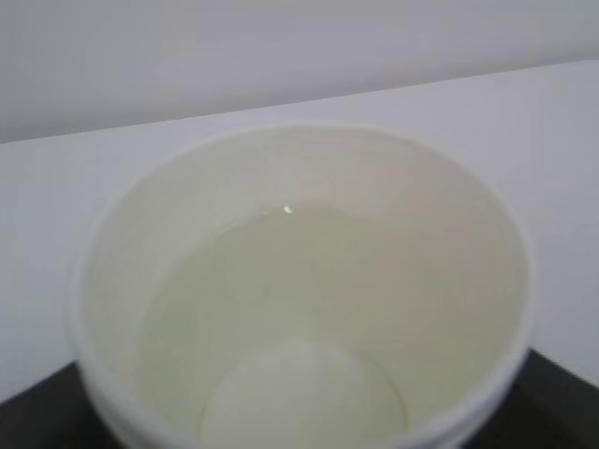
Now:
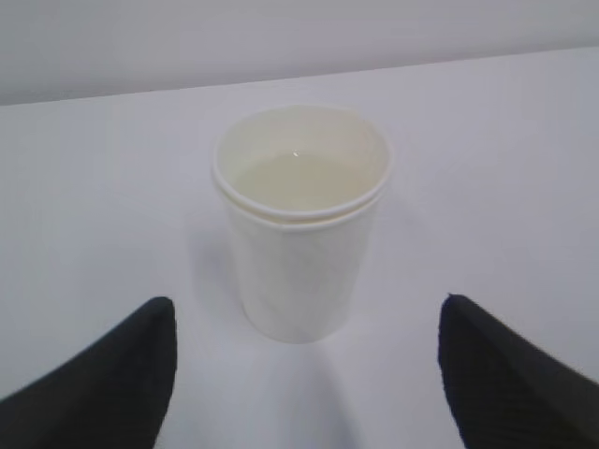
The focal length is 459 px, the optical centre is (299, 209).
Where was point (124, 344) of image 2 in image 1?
on the gripper
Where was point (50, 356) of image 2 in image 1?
out of view
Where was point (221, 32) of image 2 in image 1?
[186, 49]
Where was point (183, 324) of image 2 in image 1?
out of view
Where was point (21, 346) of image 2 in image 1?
out of view
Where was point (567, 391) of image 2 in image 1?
on the gripper
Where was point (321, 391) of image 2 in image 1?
out of view
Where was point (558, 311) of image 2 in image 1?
out of view
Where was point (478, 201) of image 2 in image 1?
[574, 264]
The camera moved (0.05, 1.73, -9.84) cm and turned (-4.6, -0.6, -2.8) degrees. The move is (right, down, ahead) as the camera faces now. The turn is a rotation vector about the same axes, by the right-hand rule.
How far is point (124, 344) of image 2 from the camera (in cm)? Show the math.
Match in image 1: it moves with the camera, so can't triangulate
Estimated depth ≈ 8.7 cm
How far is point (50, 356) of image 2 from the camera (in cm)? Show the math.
Match in image 1: out of view, so can't triangulate
Estimated depth ≈ 19.2 cm
